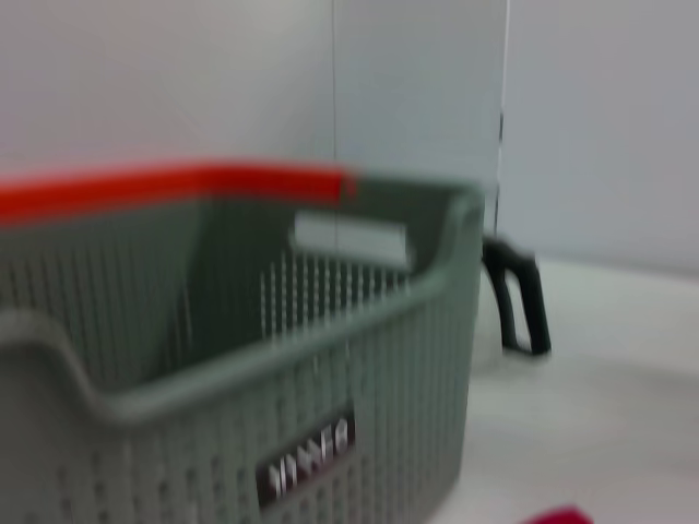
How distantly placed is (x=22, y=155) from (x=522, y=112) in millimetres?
686

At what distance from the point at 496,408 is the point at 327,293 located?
16.3 centimetres

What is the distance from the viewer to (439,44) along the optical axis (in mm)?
770

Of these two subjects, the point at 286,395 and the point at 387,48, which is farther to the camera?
the point at 387,48

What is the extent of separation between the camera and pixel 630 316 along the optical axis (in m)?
0.711

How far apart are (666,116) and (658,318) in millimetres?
274

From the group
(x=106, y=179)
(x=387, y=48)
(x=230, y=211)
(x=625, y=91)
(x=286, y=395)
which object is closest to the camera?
(x=286, y=395)

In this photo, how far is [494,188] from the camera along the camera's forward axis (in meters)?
0.954

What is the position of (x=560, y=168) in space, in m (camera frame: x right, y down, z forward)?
(0.297, -0.133, 0.910)

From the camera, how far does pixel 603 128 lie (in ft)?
2.844

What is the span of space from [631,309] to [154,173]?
0.530m

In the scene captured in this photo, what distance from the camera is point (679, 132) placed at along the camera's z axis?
82.1 centimetres

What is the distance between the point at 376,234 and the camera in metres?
0.742

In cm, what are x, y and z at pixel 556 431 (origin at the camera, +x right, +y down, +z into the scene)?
(15.5, 12.0, 48.5)

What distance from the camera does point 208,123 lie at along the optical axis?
524mm

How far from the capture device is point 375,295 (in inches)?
18.25

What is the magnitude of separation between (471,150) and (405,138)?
0.164 meters

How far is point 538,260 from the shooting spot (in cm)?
92.7

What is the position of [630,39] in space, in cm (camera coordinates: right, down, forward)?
(35.3, -27.9, 82.3)

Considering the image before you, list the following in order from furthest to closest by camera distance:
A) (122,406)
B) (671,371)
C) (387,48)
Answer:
(387,48), (671,371), (122,406)

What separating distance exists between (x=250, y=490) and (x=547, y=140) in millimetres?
776

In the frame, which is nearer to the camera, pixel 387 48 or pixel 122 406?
pixel 122 406

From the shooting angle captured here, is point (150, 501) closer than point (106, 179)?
Yes
